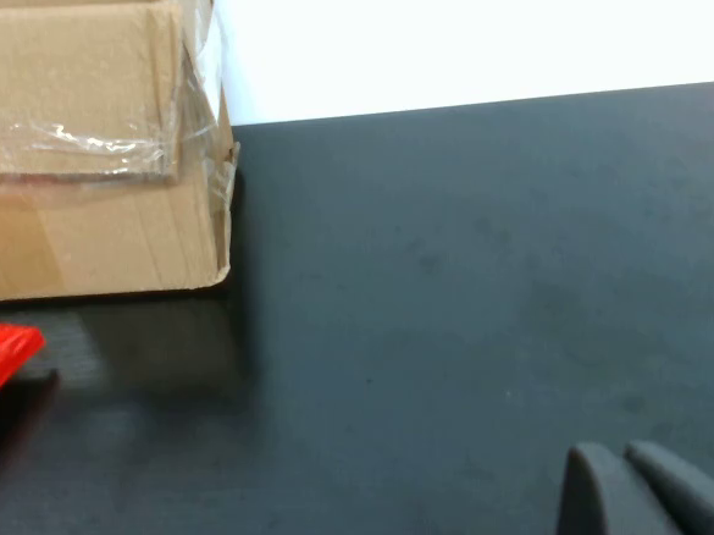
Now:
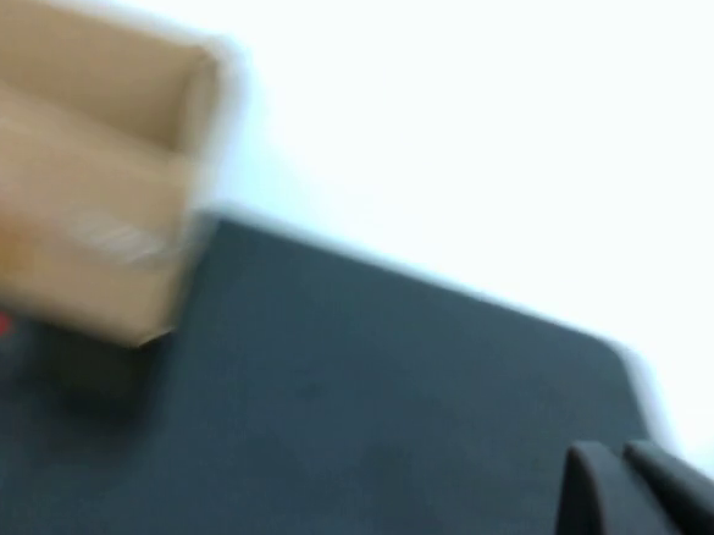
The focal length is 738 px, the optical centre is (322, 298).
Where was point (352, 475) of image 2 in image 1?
[519, 322]
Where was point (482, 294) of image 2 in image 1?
[586, 90]
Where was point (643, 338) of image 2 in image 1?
out of view
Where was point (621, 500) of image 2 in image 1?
on the gripper
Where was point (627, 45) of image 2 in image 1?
out of view
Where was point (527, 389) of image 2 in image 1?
[691, 158]
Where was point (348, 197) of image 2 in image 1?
[383, 44]
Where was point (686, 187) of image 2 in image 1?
out of view
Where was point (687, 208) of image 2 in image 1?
out of view
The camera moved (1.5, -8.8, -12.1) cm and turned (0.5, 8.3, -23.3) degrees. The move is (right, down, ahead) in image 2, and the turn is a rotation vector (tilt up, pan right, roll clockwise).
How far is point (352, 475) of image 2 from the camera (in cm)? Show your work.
Same point in image 1: (519, 322)
Lens distortion: small
With the camera's turn undone = (519, 322) rotated by (-0.5, -8.3, 23.3) degrees = (385, 381)
Disparity in y = 381 − 475 = -94 px
Pixels from centre = 381 − 298 = 83 px
Depth = (focal length × move down − pixels from centre × move ahead) ÷ disparity = (738 × (-8.8) − 83 × (-12.1)) ÷ (-94) = (-6494.4 − (-1004.3)) ÷ (-94) = -5490.1 ÷ (-94) = 58.4 cm
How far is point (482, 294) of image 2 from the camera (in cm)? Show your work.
Same point in image 1: (586, 90)
Lens distortion: small
With the camera's turn undone = (586, 90) rotated by (-0.5, -8.3, 23.3) degrees = (528, 201)
Disparity in y = 201 − 294 = -93 px
Pixels from centre = 201 − 298 = -97 px
Depth = (focal length × move down − pixels from centre × move ahead) ÷ disparity = (738 × (-8.8) − (-97) × (-12.1)) ÷ (-93) = (-6494.4 − 1173.7) ÷ (-93) = -7668.1 ÷ (-93) = 82.5 cm
